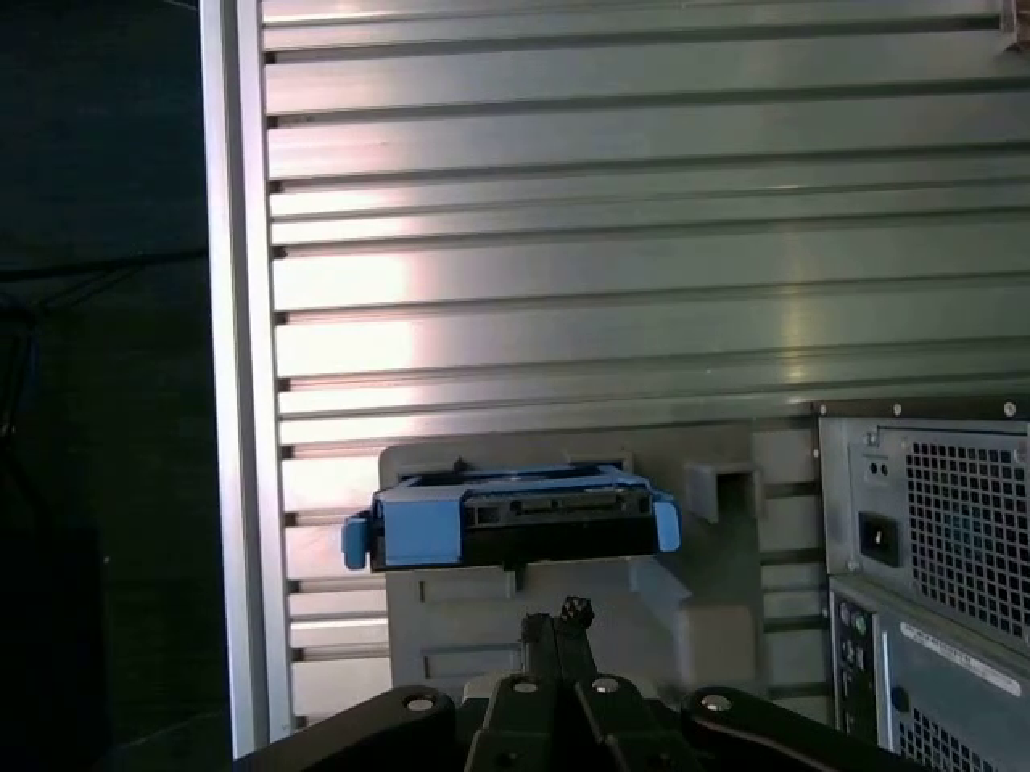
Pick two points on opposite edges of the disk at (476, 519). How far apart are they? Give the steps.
Actual size ≈ 11.1 cm
Edge pixels: (343, 527), (678, 508)
Size in the image = sqrt((678 - 343)^2 + (527 - 508)^2) = 336 px
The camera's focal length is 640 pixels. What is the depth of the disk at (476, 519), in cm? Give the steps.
Depth = focal length * actual size / size in the image = 640 * 11.1 / 336 = 21.1 cm
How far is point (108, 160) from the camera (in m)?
1.219
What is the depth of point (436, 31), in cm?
38.2
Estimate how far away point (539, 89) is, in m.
0.381
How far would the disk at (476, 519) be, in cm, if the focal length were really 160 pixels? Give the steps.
Depth = focal length * actual size / size in the image = 160 * 11.1 / 336 = 5.3 cm
